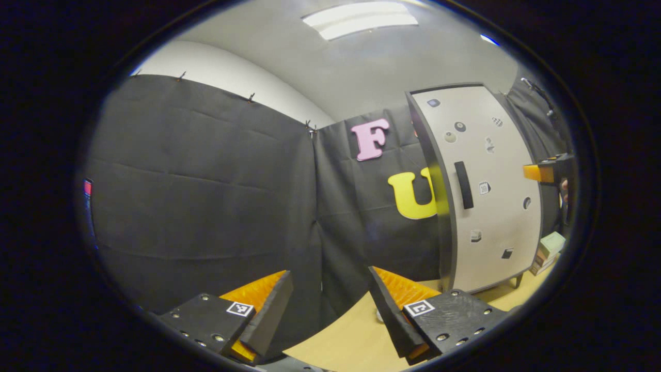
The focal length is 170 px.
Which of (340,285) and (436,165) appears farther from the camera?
(340,285)

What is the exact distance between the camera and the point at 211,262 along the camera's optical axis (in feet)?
1.653

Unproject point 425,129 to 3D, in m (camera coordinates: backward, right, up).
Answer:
(-0.474, 0.337, 0.231)

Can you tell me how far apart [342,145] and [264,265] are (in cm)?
109.7

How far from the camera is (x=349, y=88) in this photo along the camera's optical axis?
2215 millimetres

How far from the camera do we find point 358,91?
2290 millimetres

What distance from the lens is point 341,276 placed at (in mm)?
1002

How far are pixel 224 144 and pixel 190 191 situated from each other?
0.342 metres

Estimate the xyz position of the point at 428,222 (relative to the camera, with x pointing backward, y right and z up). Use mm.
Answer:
(-825, 583, -232)

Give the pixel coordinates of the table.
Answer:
(356, 338)

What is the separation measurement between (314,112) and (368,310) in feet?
9.376

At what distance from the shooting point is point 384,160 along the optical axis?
1.081 meters

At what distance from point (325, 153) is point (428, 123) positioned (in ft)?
3.097

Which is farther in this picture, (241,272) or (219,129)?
(219,129)

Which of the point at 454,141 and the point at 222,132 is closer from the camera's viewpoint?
the point at 454,141

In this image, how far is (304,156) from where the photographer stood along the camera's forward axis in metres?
1.285

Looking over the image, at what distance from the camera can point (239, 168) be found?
2.538 ft

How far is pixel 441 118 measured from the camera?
433 millimetres
